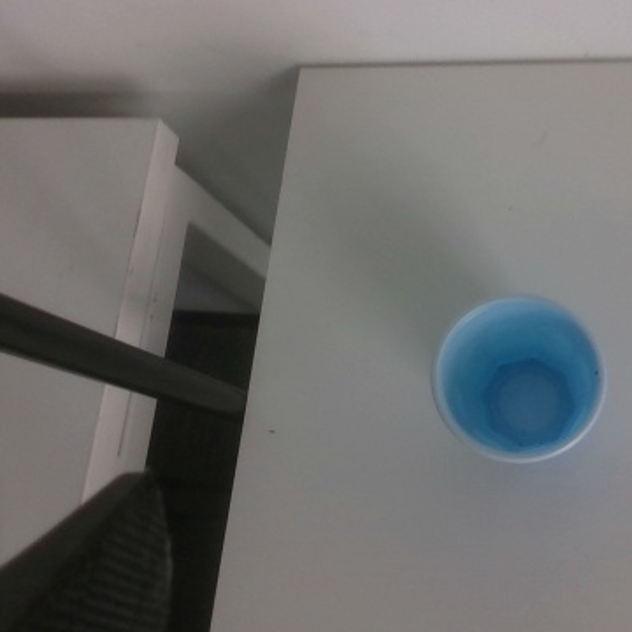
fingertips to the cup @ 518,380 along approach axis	25.8 cm
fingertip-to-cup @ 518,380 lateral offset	6.1 cm right
